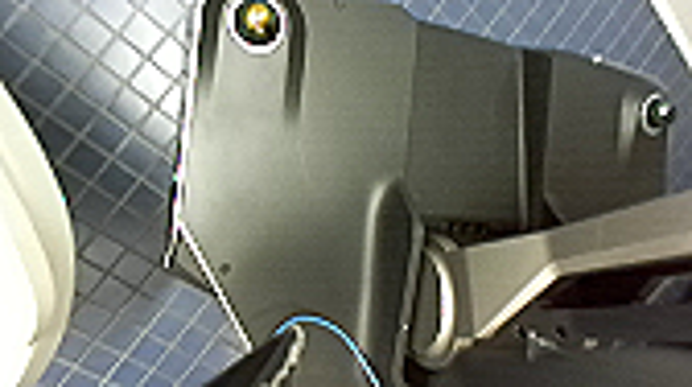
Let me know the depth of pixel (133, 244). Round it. 60 centimetres
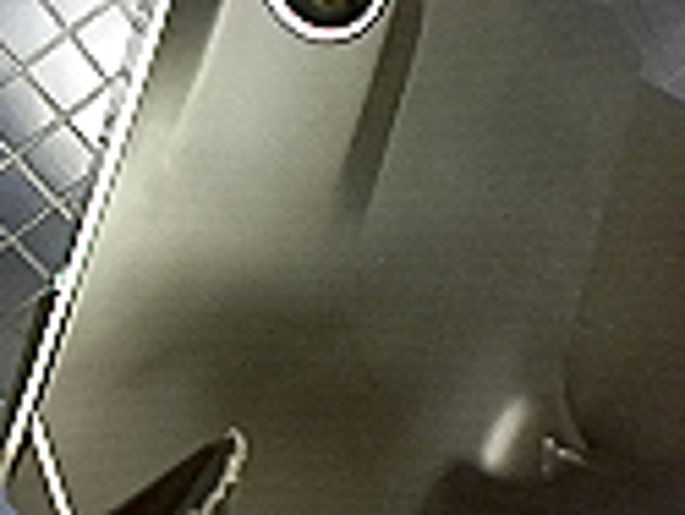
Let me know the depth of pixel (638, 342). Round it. 31 centimetres
